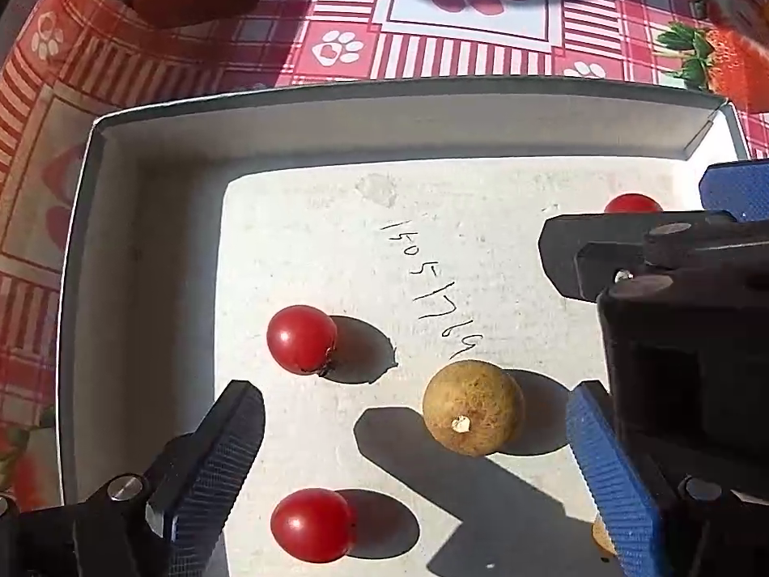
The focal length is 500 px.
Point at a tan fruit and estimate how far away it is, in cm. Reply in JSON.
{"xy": [474, 409], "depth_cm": 12.2}
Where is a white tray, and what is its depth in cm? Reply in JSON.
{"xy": [218, 212], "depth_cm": 15.9}
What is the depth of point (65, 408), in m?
0.11
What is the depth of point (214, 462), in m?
0.08
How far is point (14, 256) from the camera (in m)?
0.13
